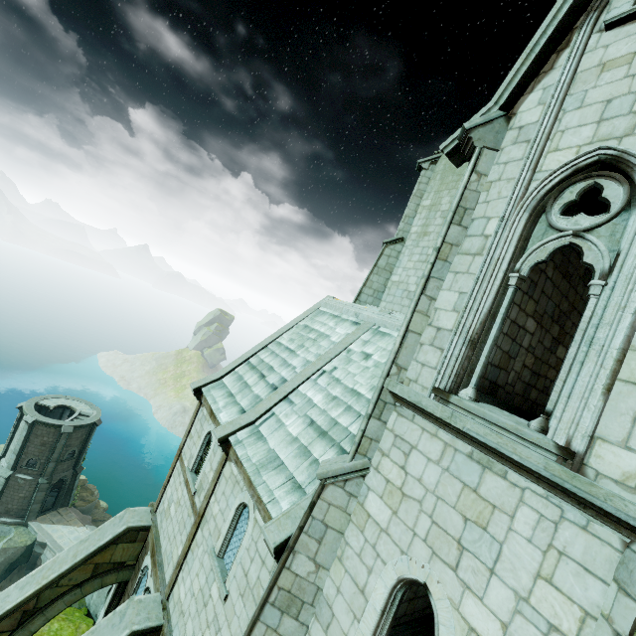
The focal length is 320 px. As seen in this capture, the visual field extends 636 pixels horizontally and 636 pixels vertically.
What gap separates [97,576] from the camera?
12250 millimetres

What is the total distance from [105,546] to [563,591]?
1498 cm

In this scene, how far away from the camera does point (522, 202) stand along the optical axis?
17.0 feet

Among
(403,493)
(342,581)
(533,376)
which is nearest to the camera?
(403,493)

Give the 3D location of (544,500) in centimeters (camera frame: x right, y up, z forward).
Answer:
(269, -217, 379)

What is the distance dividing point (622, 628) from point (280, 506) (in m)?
5.92

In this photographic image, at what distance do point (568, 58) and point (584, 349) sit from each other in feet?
16.6

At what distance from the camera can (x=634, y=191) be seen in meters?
4.22

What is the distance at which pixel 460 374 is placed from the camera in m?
5.08

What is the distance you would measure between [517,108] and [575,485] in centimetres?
629

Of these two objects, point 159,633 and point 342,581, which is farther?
point 159,633

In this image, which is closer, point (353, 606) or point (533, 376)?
point (353, 606)

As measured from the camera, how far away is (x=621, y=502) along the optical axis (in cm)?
316

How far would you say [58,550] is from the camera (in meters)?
29.6

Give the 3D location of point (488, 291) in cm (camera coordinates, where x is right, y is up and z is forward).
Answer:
(277, 43, 516)

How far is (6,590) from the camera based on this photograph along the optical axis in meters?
11.5

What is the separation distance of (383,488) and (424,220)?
1266cm

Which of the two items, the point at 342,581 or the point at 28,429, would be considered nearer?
the point at 342,581

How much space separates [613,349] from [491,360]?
3.36m

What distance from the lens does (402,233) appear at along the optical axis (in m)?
15.5

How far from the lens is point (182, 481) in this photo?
12492mm

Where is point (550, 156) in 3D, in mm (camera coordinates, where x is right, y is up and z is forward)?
(3762, 2618, 5156)

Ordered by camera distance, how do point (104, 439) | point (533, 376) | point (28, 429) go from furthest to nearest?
point (104, 439) → point (28, 429) → point (533, 376)
